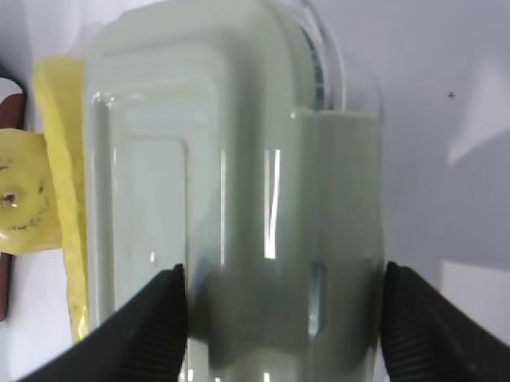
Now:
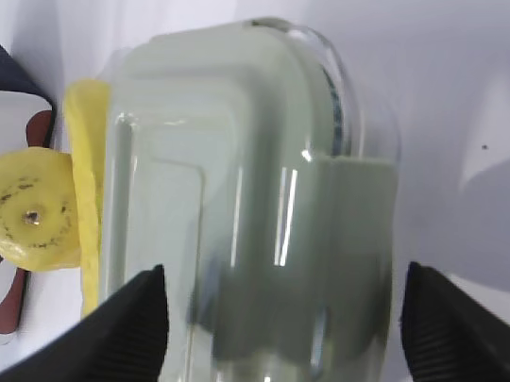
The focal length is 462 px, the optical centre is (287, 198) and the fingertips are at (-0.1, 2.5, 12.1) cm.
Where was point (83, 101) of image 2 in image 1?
[52, 76]
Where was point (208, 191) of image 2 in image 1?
[191, 161]
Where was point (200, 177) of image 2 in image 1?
[183, 148]
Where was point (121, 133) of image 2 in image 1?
[98, 114]
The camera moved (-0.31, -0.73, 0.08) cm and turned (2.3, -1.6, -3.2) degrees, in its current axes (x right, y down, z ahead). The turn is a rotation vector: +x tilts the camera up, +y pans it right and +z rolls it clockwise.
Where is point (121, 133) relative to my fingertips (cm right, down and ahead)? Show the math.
In image 1: (98, 114)
Lens distortion: small
Without the rotation = (98, 114) rotated by (-2.3, 1.6, 3.2) degrees = (118, 124)
Parallax in y = 124 - 133 = -9 px, too small to triangulate
Depth by eye ≈ 14.0 cm
Right of the camera = (x - centre x) × depth / focal length = (121 - 287) × 14.0 / 462 = -5.0 cm
Down from the camera = (y - centre y) × depth / focal length = (133 - 198) × 14.0 / 462 = -2.0 cm
From the fingertips = (right, down, depth) - fingertips = (-5.0, -2.0, 14.0) - (-0.1, 2.5, 12.1) = (-4.9, -4.5, 1.9) cm
Between the fingers? no
